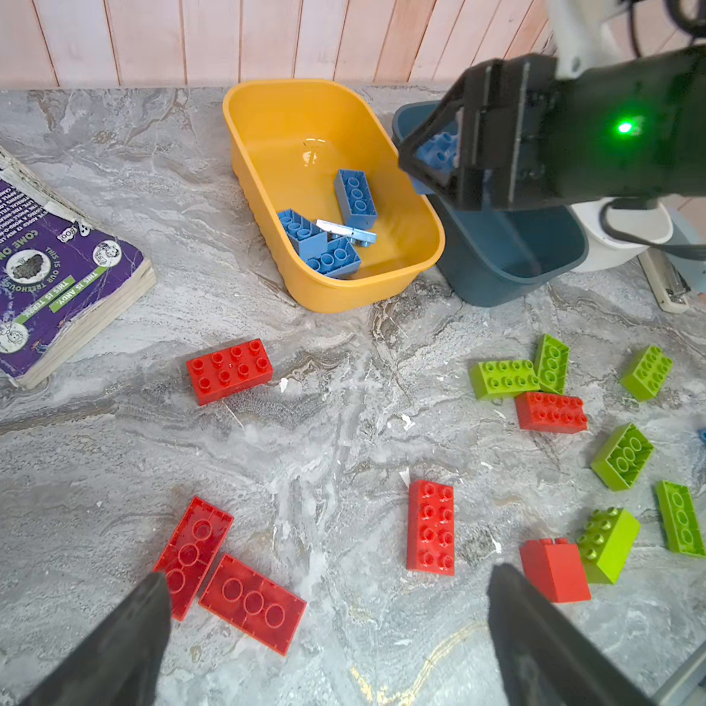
the studs-up red brick at pixel x=233, y=369 offset left or right of the gripper (cm; positive means left) ... +7.6
gripper lateral delta to the green lego at pixel x=609, y=535 (cm; positive means left) ... -24.1
approach-axis distance from fingertips to the studs-up red brick at pixel x=233, y=369 (cm) ... 22.8
